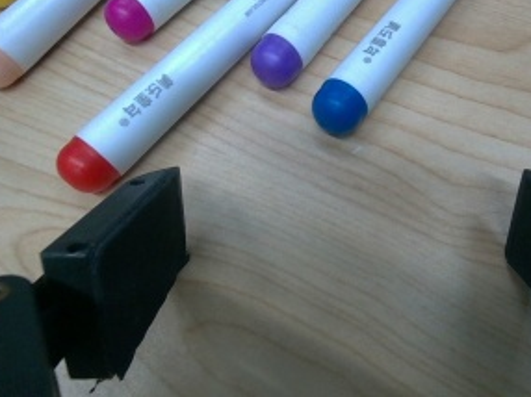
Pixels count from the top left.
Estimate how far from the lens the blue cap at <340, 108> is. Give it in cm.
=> The blue cap at <340, 108> sits about 10.7 centimeters away.
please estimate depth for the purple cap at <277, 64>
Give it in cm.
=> Depth: 11.5 centimeters.
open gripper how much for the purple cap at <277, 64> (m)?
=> Close to 0.014 meters.
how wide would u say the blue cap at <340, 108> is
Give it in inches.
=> The blue cap at <340, 108>: about 0.6 inches.
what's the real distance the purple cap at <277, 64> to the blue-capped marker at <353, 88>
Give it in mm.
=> Roughly 24 millimeters in a straight line.
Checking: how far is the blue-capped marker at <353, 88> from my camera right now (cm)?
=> Roughly 10.7 centimeters from the viewpoint.
